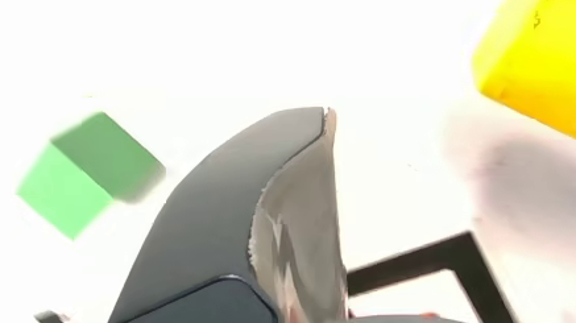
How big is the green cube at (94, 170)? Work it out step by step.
Actual size ≈ 5.4 cm
Edge pixels: (46, 219), (130, 135)
Apparent size = √((130 - 46)² + (219 - 135)²) = 119 px
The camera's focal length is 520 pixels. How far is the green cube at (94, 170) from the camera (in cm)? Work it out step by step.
Distance from the camera = focal length × actual size / apparent size = 520 × 5.4 / 119 = 23.6 cm
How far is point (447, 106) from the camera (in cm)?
21.9
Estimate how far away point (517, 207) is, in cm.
23.4
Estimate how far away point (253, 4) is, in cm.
21.5
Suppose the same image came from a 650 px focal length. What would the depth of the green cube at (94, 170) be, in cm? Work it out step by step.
Distance from the camera = focal length × actual size / apparent size = 650 × 5.4 / 119 = 29.5 cm
